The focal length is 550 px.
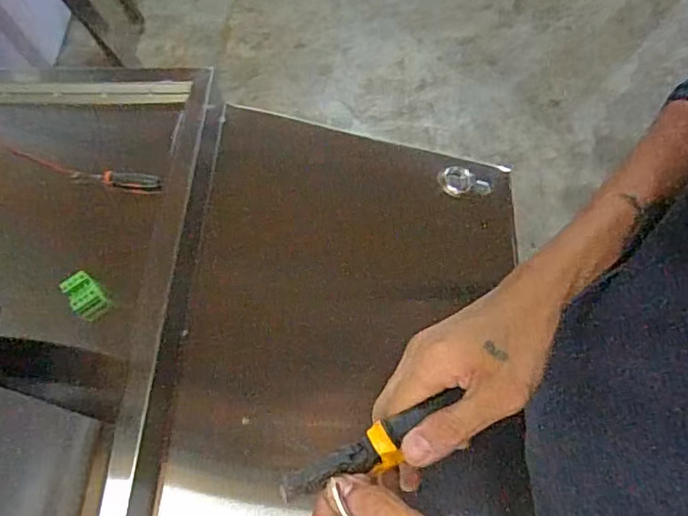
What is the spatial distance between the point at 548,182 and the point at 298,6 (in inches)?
41.61

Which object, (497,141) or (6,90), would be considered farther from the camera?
(497,141)

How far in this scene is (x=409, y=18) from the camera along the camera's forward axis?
6.217 ft

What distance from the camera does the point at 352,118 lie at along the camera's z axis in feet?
5.662

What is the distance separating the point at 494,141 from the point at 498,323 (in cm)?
145.1

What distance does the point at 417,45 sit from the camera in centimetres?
184.0

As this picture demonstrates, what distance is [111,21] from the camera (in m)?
1.802

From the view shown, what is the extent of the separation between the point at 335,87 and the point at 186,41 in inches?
22.16

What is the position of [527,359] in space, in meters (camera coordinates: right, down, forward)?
(0.109, 0.060, 0.331)

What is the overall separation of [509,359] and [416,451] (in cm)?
7.7

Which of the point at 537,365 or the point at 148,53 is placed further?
the point at 148,53

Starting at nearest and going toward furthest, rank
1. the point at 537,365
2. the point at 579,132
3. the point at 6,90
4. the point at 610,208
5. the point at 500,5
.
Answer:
the point at 537,365 → the point at 610,208 → the point at 6,90 → the point at 579,132 → the point at 500,5

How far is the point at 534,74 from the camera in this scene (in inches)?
69.16

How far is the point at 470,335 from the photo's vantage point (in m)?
0.343

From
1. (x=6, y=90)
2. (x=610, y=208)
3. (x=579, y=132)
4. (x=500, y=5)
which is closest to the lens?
(x=610, y=208)

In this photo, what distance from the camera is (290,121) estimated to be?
0.587 m

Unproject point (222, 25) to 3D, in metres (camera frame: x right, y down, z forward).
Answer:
(-0.419, -0.798, 1.853)

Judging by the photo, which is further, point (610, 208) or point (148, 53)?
point (148, 53)

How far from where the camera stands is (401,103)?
174.8cm

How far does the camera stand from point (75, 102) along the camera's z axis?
54.3 centimetres

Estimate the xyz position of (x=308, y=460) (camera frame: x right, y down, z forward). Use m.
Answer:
(-0.036, 0.205, 0.552)

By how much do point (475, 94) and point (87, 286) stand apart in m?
1.545

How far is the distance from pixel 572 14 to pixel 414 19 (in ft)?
1.691
